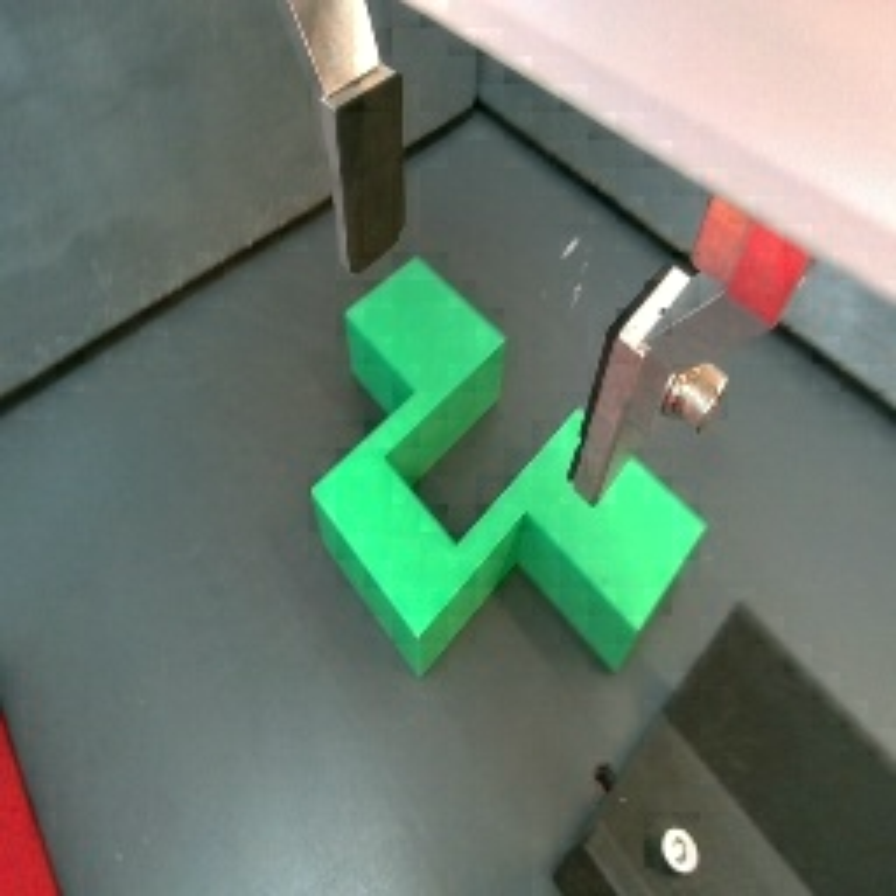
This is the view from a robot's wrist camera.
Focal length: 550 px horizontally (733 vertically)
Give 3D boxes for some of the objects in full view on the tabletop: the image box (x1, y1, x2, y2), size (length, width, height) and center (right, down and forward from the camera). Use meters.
1. green plastic block: [312, 259, 704, 676], [0.156, 0.101, 0.030], [0.004, 0.014, 0.226] m

